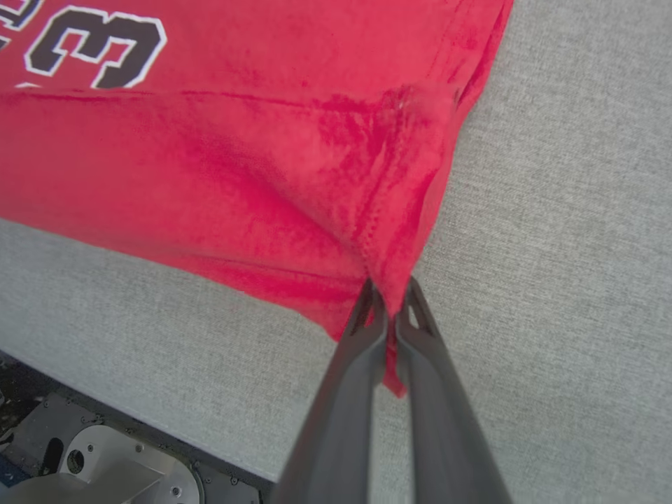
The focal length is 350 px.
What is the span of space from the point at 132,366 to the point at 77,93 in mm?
135

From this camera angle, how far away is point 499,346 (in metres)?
0.138

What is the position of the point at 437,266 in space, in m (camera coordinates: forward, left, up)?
(0.144, -0.044, -0.007)

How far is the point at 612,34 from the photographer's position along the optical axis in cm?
13.2

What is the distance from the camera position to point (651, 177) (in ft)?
0.412

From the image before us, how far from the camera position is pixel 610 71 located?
13.1 centimetres

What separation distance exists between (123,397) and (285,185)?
5.92 inches

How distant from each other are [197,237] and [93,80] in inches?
3.77

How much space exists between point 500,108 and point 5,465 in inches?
25.70

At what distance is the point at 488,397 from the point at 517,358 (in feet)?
0.069

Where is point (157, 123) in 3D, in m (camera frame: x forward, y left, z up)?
(0.153, 0.075, 0.054)

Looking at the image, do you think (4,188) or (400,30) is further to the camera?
(4,188)

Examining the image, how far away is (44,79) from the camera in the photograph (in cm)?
17.6

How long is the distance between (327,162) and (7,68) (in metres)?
0.185

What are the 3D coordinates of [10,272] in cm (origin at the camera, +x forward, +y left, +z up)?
(20.4, 18.0, -1.1)

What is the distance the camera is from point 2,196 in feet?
0.575

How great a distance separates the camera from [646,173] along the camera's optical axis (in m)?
0.126

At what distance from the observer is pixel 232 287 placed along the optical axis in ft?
0.523

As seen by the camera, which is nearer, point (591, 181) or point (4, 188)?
point (591, 181)

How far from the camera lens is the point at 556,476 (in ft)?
0.437

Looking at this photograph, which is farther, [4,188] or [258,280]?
[4,188]
